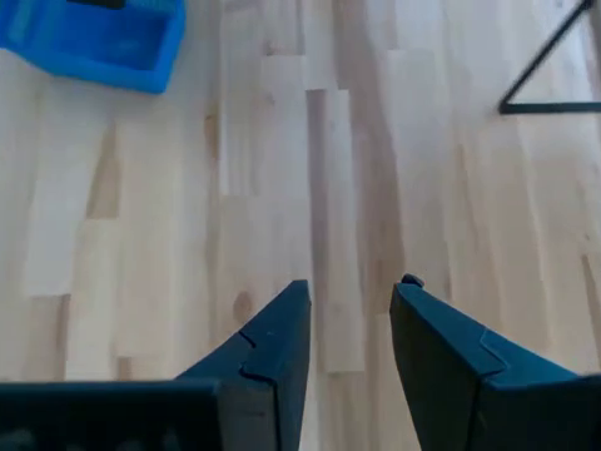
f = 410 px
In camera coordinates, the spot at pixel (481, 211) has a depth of 40.0 centimeters.
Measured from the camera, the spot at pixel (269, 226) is 39.1 centimeters away.
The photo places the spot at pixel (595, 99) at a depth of 43.0 centimeters.
